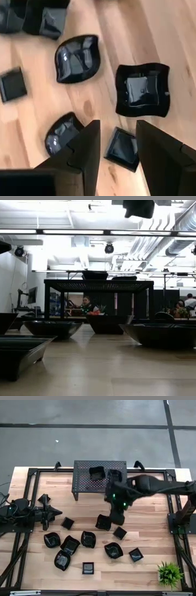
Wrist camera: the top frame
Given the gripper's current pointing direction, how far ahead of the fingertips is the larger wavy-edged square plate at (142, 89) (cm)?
about 21.6 cm
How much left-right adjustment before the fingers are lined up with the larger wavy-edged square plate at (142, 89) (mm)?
right: 58 mm
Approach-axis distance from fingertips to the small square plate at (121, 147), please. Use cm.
about 19.9 cm
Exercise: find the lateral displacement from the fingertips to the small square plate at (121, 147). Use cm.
right: 2.5 cm
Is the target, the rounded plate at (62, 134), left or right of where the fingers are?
left
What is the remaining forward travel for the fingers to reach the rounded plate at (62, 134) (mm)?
about 212 mm
